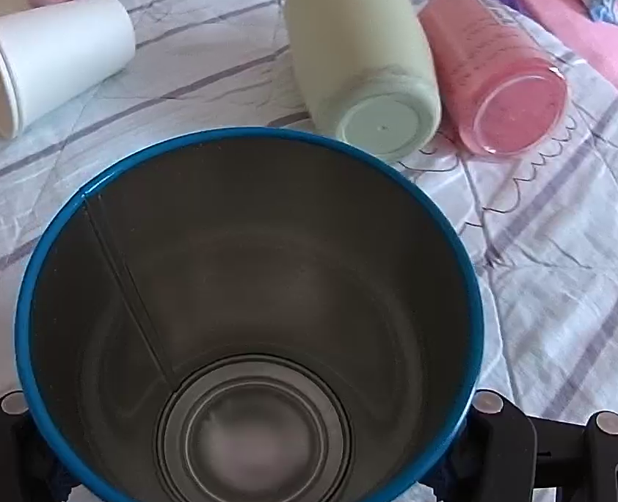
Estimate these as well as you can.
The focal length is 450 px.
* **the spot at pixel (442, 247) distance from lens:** 8.0 centimeters.
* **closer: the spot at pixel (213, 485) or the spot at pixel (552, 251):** The spot at pixel (213, 485).
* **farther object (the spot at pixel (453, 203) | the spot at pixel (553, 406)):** The spot at pixel (453, 203).
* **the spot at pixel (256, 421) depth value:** 12.0 centimeters.
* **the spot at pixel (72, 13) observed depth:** 20.6 centimeters.
